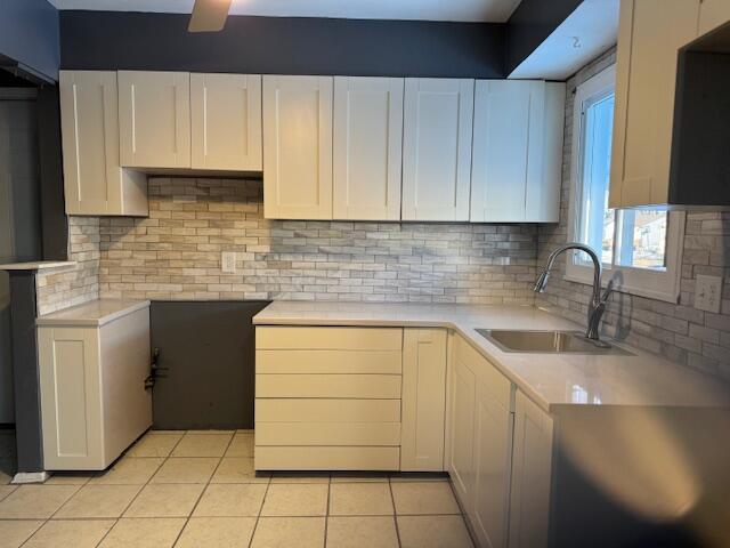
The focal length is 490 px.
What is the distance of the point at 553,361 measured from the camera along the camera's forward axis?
168 centimetres

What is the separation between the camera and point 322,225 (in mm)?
2988

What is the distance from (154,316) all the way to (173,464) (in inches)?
35.0

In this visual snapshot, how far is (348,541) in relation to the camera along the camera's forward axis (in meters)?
2.02

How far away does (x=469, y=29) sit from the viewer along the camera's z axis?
2666 mm

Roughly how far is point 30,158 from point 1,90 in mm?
382

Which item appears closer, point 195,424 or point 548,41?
point 548,41

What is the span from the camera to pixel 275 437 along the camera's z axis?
8.18 ft

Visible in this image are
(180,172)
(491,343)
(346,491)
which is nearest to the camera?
(491,343)

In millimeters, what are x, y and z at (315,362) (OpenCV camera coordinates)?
(-251, 447, 2463)

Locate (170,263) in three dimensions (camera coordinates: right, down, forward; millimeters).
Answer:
(-1205, -67, 3016)

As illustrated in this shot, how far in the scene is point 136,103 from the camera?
102 inches

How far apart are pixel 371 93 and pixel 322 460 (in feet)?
6.42

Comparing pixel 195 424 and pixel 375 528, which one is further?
pixel 195 424

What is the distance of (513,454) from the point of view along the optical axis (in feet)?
5.17

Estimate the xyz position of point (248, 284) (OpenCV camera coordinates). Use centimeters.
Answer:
(-73, 7, 303)

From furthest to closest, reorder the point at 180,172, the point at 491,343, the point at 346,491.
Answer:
the point at 180,172 → the point at 346,491 → the point at 491,343

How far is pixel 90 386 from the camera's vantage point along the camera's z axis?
2420 millimetres

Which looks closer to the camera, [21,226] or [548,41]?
[548,41]

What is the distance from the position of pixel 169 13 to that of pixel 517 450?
8.90 ft

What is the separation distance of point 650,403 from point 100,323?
235 cm

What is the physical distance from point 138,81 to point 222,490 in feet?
7.06

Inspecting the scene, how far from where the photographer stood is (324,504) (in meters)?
2.29
